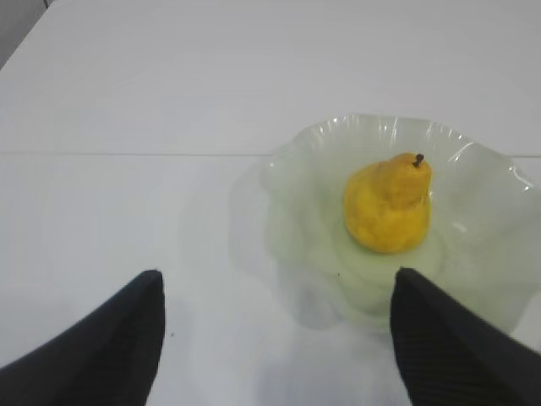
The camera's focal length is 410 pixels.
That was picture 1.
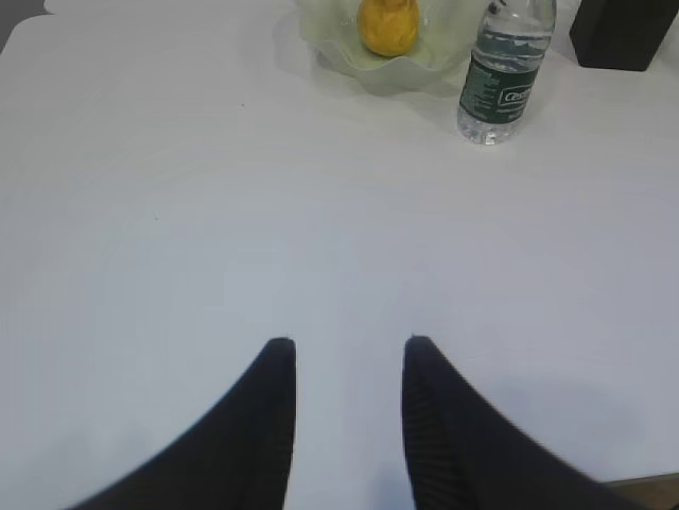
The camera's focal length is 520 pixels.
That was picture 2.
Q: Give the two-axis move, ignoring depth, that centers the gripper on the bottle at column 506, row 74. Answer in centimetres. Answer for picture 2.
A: Right 13.5 centimeters, then up 4.3 centimeters
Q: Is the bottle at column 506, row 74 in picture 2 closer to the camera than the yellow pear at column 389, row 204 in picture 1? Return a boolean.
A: False
